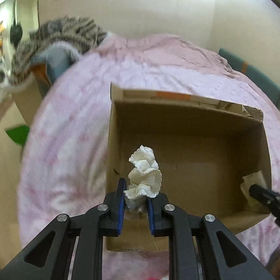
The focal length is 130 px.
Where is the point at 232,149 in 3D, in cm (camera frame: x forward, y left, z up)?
(26.4, -22.3, -2.0)

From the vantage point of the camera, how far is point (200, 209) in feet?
0.699

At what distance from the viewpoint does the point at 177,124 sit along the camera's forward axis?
22.0 cm

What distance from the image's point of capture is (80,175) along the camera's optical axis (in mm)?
244

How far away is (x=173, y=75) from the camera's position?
2.014 ft

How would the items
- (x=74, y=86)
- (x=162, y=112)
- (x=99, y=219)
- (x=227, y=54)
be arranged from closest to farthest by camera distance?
1. (x=99, y=219)
2. (x=162, y=112)
3. (x=74, y=86)
4. (x=227, y=54)

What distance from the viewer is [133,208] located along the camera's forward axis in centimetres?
8.9

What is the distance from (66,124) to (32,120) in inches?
25.01

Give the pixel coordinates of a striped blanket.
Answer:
(67, 31)

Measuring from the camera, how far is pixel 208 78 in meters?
0.700

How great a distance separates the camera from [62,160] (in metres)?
0.252

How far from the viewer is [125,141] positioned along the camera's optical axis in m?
0.256

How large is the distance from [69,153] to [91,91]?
24.0 cm

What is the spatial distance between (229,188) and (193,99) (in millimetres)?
249

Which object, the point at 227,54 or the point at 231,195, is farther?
the point at 227,54

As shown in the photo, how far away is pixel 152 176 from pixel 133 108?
109 mm

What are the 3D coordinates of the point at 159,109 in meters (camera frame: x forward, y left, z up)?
(0.178, -0.026, 0.042)

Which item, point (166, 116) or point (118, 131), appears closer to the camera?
point (166, 116)

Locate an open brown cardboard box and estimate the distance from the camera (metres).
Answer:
(191, 116), 0.190 metres

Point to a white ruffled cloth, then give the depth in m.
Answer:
[144, 172], 0.093 m
